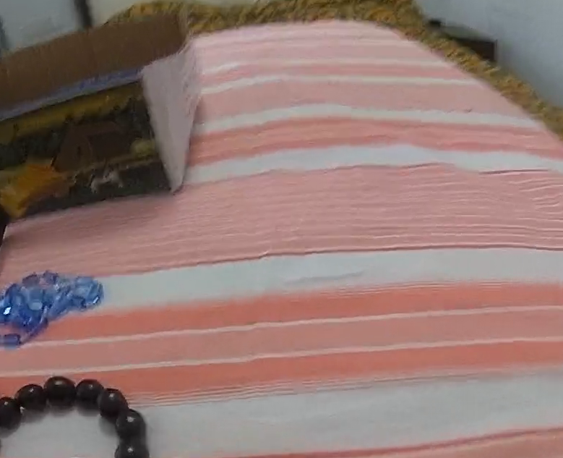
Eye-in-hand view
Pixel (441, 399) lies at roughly 6.0 inches from the camera.
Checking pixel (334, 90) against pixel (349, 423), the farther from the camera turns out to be pixel (334, 90).
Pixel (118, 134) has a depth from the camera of 9.9 inches.
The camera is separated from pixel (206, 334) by 7.2 inches.
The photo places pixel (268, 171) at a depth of 11.5 inches.
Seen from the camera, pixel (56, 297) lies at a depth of 8.0 inches.
